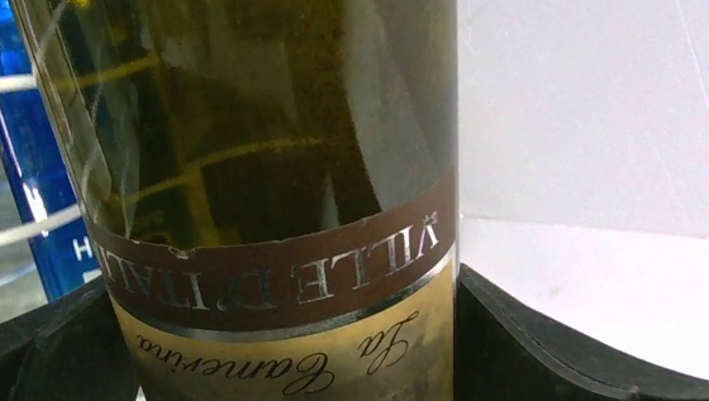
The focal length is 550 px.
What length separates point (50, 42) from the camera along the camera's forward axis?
0.234ft

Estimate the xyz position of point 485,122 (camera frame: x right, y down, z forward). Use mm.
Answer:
(89, -54, 383)

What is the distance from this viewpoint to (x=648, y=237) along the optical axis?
458 mm

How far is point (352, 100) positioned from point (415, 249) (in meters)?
0.027

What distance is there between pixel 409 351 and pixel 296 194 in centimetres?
3.6

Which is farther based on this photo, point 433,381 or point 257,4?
point 433,381

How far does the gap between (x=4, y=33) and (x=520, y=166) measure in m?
0.350

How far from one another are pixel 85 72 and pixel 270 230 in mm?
32

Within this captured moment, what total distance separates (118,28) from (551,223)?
49.0 centimetres

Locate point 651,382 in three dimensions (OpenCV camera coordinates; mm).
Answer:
(37, 23, 71)

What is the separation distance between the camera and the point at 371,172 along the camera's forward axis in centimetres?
7.8

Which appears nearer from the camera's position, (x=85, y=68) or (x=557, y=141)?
(x=85, y=68)

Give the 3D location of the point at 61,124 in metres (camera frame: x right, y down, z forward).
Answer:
(-0.044, -0.011, 0.079)

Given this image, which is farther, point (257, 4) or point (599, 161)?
point (599, 161)

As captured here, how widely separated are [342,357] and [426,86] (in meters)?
0.043

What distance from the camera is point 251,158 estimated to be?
7.1 centimetres

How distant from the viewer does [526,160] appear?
0.416 meters

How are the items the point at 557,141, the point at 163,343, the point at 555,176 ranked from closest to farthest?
the point at 163,343
the point at 557,141
the point at 555,176

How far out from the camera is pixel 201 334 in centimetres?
8.2

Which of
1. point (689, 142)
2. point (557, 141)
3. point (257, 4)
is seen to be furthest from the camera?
point (557, 141)

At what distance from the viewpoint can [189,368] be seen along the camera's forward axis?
0.086 metres

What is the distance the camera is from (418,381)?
0.317 ft

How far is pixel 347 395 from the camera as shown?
8.9 cm
